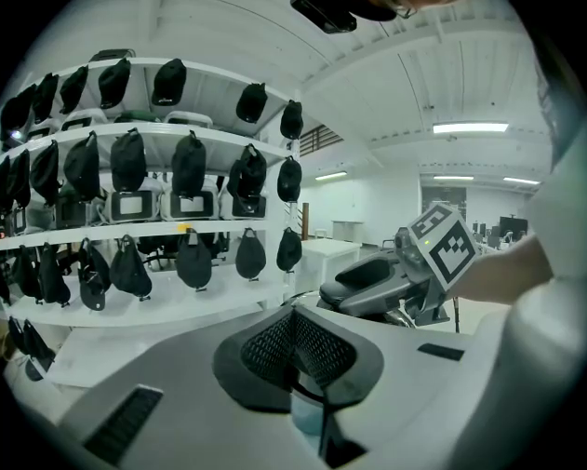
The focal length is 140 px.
Give me the depth of the spot at (338, 235). (Unit: cm) Leave out the unit.

400.6

I need to know which of the spot at (176, 232) and the spot at (244, 292) is farther from the camera.

spot at (244, 292)

Is the gap between the camera and the spot at (191, 154) smaller than 90 centimetres? Return a boolean.

True

For this image, determine the depth of the spot at (234, 155). (Unit: cm) Leave out the unit.

73.5

